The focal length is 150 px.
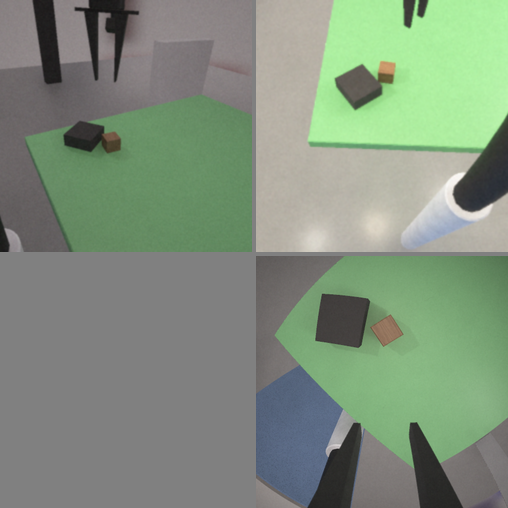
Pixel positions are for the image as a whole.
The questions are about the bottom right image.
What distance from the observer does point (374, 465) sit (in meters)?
1.669

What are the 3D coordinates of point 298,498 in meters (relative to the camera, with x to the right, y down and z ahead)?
(-0.271, 0.376, 0.334)

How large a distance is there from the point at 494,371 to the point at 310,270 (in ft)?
4.427

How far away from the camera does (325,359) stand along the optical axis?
28.1 centimetres

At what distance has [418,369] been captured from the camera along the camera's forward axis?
0.933 ft

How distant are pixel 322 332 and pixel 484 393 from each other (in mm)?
364

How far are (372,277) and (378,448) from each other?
1605 millimetres

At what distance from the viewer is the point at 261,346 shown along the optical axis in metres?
1.126

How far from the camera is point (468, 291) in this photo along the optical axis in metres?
0.220

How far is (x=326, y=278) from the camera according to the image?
22.0cm

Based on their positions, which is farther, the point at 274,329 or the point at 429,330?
the point at 274,329

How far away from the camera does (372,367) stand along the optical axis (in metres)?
0.285

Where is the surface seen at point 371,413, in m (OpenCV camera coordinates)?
(-0.024, 0.068, 0.325)

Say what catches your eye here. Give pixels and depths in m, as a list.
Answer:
- block (387,330): 0.223 m
- box (342,320): 0.219 m

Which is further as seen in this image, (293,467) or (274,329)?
(274,329)

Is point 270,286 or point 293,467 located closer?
point 293,467

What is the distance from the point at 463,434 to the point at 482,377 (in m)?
0.162

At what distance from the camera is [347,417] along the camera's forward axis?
0.455 metres
